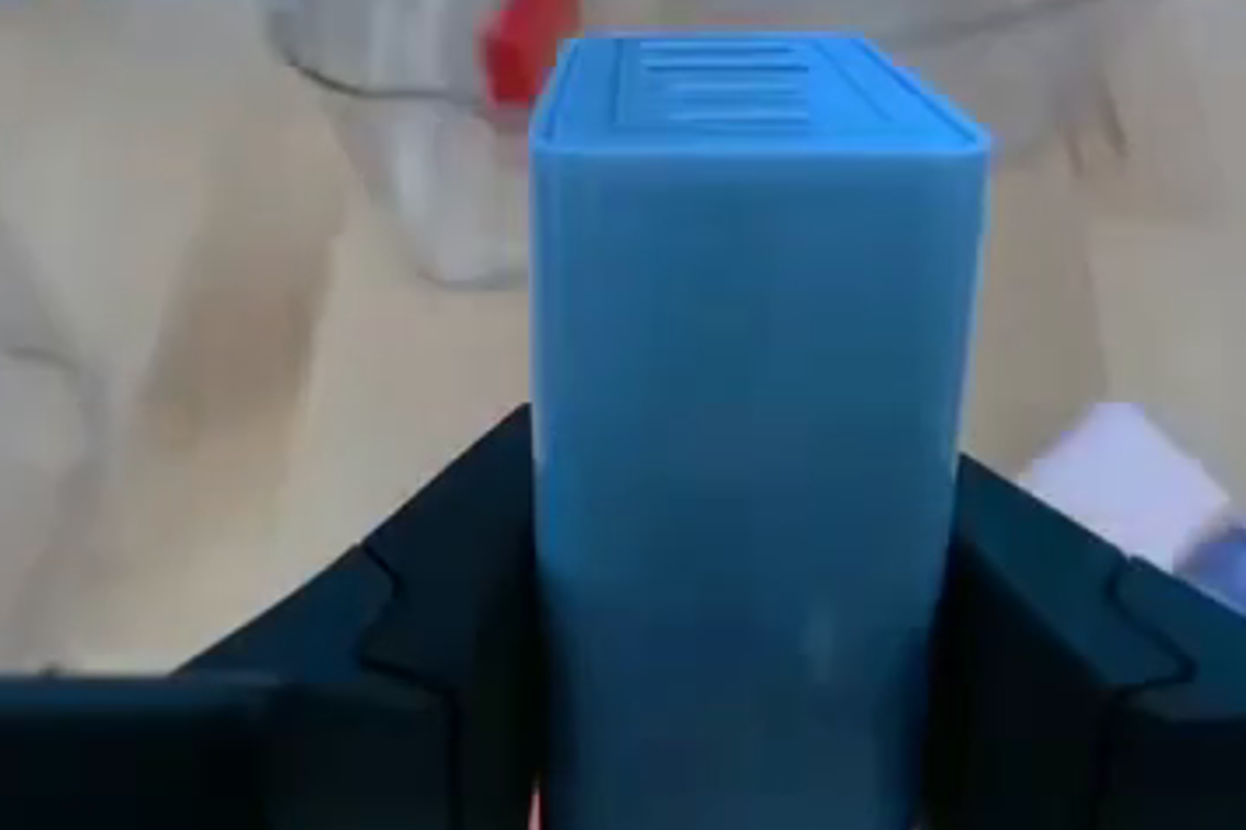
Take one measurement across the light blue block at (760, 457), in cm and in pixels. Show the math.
Real size ≈ 2.7 cm
Endpoints: (540, 457), (953, 457)
Apparent size = 953 - 540 = 413 px
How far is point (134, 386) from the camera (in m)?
0.34
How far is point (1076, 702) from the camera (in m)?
0.06
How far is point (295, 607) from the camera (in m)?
0.07
